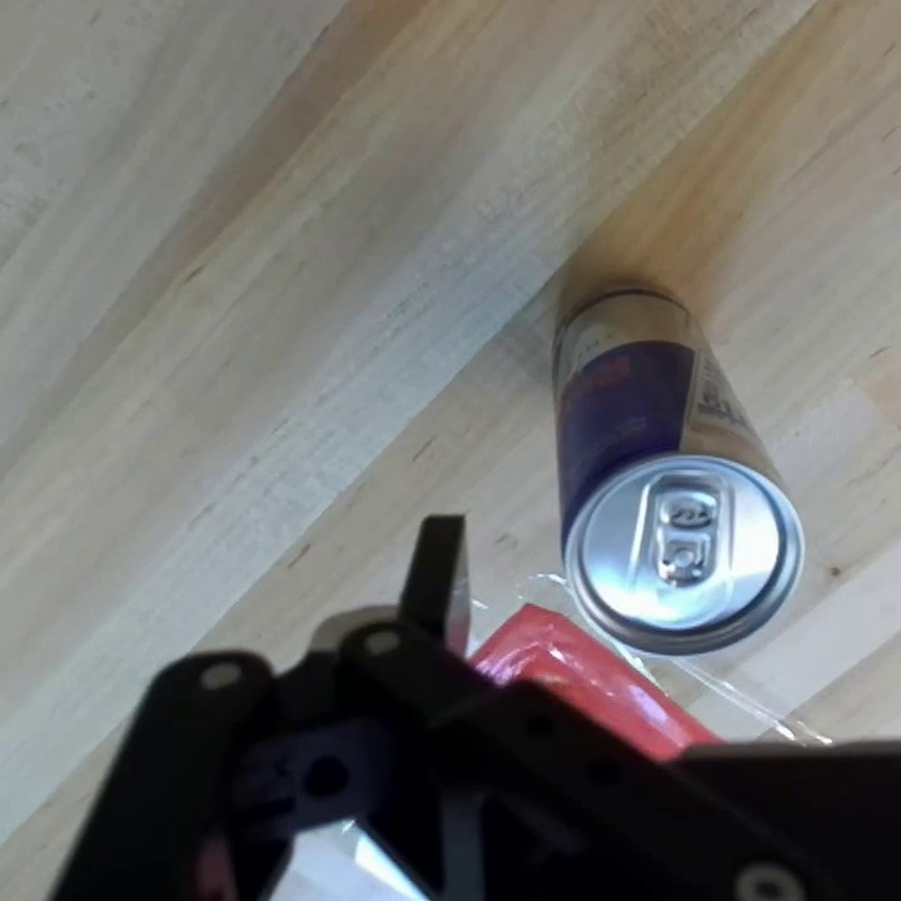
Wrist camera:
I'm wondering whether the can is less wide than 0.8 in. no
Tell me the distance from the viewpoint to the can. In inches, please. 7.7
